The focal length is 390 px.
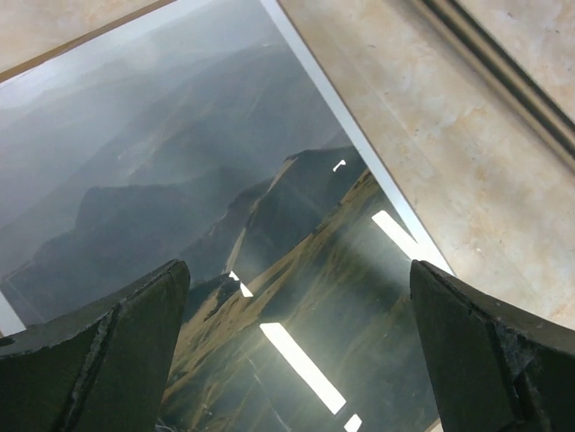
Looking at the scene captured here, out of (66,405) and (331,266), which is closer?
(66,405)

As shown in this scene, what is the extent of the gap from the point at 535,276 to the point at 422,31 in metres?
0.25

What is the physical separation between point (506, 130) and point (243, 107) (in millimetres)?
246

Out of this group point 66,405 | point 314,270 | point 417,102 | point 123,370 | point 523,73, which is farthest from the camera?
point 523,73

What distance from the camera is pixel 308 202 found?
311 millimetres

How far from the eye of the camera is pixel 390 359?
30.9 cm

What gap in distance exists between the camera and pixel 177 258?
0.945 ft

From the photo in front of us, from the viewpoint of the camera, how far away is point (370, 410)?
301 millimetres

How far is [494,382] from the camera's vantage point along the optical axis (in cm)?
8.1

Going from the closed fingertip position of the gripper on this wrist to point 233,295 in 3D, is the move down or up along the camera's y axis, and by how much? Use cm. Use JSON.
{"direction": "down", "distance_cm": 4.0}

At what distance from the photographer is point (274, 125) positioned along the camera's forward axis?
313mm

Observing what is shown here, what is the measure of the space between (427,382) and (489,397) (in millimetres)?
258

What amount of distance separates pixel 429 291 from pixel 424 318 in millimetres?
11

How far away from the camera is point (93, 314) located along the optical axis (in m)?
0.09

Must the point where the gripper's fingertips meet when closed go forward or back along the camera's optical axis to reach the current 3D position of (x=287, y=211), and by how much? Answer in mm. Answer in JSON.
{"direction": "forward", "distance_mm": 158}

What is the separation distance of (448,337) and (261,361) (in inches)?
8.24

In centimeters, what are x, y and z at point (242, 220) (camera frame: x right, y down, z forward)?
(-3.5, 0.4, 30.0)

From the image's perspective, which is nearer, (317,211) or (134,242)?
(134,242)

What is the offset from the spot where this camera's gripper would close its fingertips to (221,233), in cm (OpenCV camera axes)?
(-5.4, -0.6, 14.7)

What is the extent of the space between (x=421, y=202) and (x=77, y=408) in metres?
0.31

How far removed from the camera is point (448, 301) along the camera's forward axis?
106 mm

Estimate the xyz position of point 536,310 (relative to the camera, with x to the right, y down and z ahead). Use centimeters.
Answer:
(22.6, 8.5, 34.3)

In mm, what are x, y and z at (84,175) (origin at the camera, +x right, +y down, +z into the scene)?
(-147, -29, 282)

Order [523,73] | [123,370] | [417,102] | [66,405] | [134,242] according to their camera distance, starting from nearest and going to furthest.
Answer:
[66,405], [123,370], [134,242], [417,102], [523,73]

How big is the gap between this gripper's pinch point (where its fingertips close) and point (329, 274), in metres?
0.16

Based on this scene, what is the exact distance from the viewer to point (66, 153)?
282 mm
